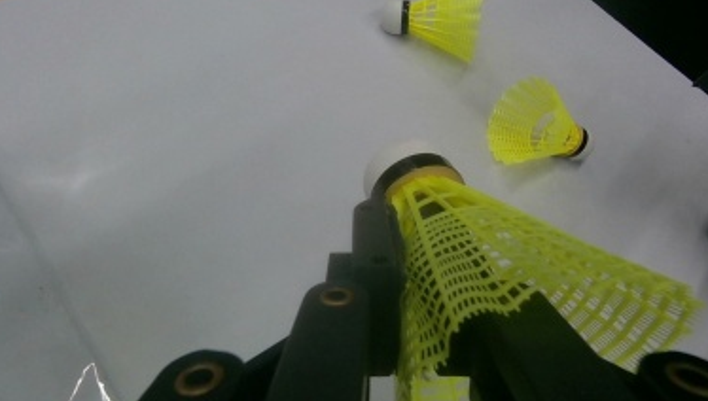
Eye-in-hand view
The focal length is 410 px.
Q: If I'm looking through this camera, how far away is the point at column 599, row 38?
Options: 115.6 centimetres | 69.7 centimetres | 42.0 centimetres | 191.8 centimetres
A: 42.0 centimetres
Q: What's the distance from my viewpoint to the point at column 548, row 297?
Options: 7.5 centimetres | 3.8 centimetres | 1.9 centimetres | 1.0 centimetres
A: 7.5 centimetres
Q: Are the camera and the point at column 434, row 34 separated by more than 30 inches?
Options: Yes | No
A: No
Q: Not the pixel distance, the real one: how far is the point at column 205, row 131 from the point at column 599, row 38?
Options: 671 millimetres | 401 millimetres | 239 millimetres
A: 401 millimetres
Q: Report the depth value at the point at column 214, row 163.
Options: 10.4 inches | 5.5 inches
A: 10.4 inches
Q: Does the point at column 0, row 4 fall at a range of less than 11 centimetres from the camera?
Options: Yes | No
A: No
